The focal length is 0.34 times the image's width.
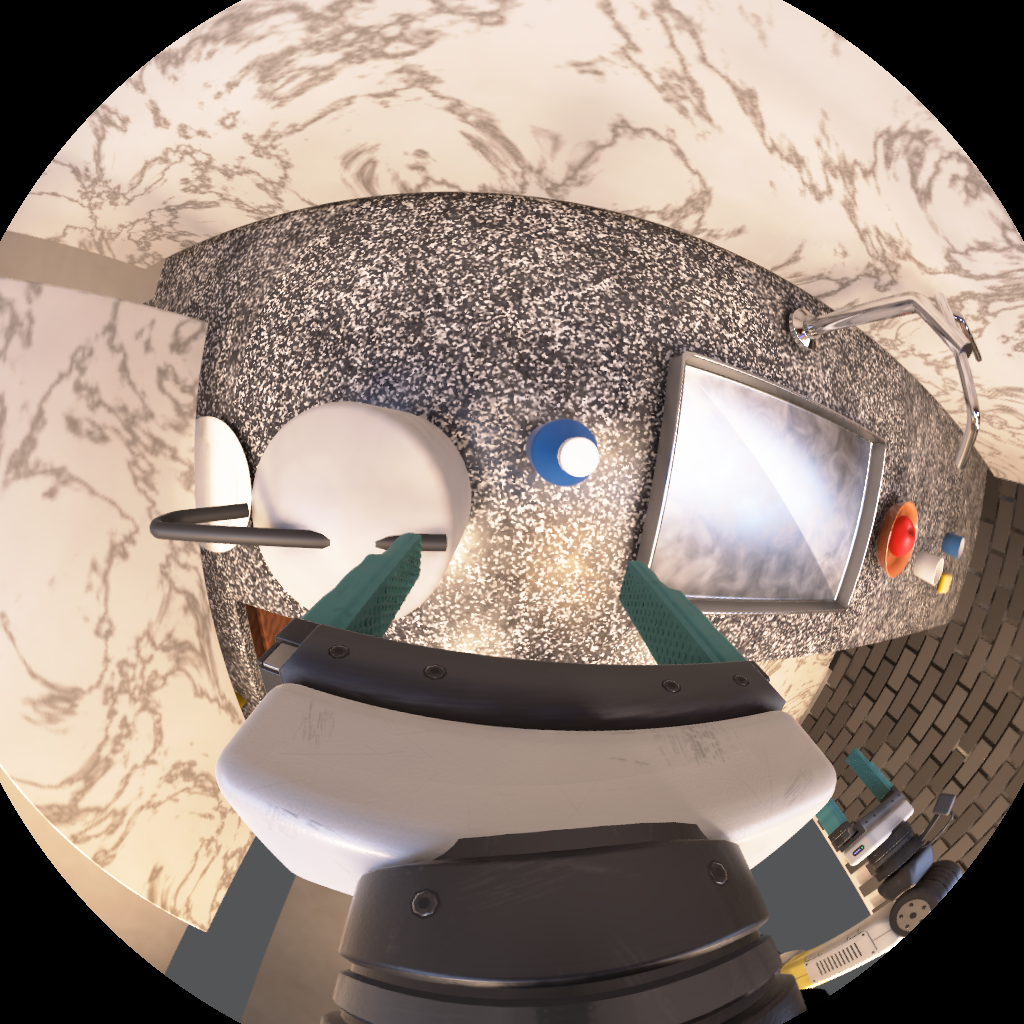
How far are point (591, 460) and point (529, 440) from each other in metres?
0.150

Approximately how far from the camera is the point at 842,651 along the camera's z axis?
1587mm

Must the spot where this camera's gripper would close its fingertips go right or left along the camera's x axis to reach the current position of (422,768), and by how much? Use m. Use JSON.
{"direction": "left", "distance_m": 0.019}

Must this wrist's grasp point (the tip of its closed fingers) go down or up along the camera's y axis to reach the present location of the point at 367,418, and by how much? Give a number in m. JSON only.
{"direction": "up", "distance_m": 0.114}

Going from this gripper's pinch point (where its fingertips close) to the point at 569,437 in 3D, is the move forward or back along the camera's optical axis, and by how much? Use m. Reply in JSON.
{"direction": "forward", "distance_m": 0.120}

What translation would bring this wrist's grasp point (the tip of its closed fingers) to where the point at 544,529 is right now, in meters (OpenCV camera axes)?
(0.041, -0.005, 0.327)

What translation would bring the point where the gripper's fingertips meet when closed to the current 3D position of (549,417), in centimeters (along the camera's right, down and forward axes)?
(4.6, -16.3, 29.3)

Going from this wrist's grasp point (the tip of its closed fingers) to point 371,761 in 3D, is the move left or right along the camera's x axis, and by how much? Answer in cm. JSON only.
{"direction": "left", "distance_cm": 2.7}

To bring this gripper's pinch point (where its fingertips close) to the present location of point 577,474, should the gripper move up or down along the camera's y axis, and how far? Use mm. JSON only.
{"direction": "up", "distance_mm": 60}

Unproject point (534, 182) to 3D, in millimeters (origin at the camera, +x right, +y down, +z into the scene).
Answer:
(30, -441, 319)

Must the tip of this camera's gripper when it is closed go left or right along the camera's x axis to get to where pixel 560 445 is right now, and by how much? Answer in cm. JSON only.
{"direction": "right", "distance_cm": 3.6}

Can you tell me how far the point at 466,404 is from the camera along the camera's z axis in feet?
1.547

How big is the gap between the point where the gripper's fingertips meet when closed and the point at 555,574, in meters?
0.353

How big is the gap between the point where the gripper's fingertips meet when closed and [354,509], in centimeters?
15.9

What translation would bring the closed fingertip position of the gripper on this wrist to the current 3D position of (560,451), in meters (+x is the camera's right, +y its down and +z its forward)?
(0.032, -0.079, 0.091)

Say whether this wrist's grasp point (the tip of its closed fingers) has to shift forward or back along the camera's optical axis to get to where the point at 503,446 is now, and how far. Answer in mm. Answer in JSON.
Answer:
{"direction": "forward", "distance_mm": 301}

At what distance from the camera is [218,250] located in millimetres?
387

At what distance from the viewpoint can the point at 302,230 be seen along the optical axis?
0.396 meters

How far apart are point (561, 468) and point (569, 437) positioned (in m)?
0.029

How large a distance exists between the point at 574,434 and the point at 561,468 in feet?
0.111
